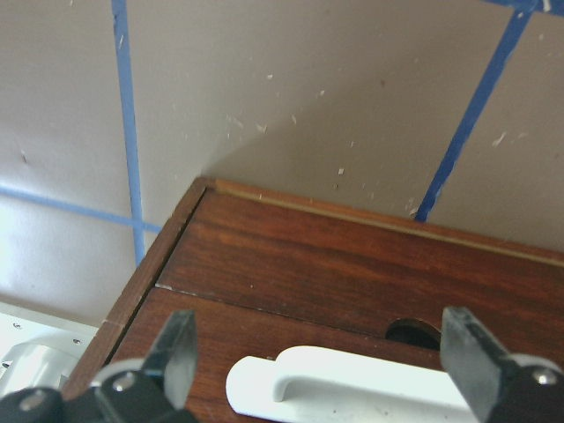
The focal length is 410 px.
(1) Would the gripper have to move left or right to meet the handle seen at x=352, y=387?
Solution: Right.
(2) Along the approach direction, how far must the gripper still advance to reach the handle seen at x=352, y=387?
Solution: 14 millimetres.
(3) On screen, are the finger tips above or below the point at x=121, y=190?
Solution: Below.
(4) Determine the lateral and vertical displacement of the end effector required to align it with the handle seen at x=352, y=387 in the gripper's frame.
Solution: 16 millimetres to the right, 43 millimetres down.
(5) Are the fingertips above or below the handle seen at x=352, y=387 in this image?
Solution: Above.
